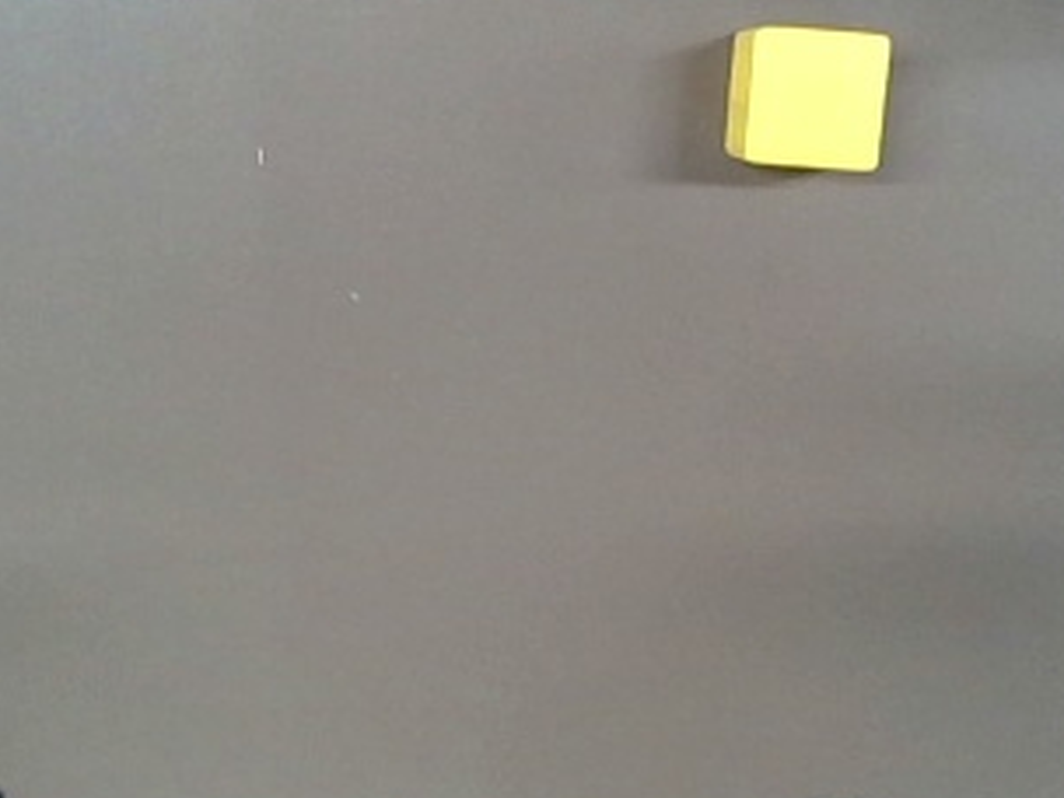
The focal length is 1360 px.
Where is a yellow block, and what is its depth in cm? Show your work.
Pixel: (806, 96)
Endpoints: (732, 93), (882, 103)
Size in the image = sqrt((882 - 732)**2 + (103 - 93)**2) = 150 px
True size ~ 5.4 cm
Distance = focal length * true size / size in the image = 1360 * 5.4 / 150 = 49.0 cm
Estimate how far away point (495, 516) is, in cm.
57.5
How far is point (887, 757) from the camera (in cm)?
59.4
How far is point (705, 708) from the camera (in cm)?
59.1
